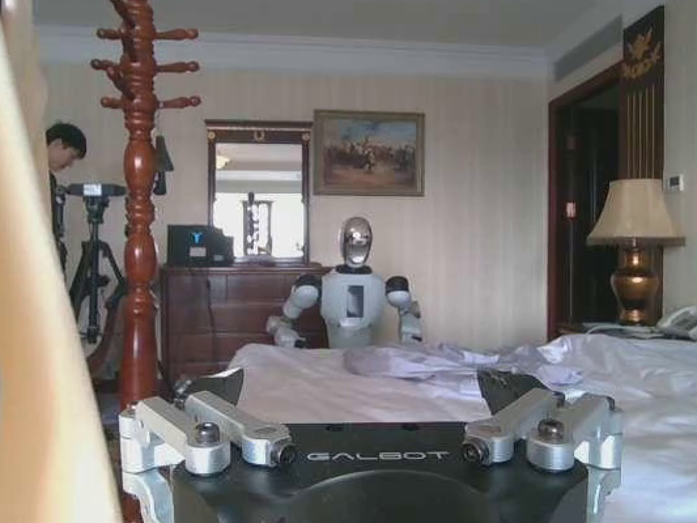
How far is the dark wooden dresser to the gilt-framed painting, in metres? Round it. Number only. 1.6
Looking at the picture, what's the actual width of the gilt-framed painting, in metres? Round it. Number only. 0.8
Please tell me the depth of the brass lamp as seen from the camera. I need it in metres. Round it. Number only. 2.6
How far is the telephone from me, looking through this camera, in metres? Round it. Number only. 2.2
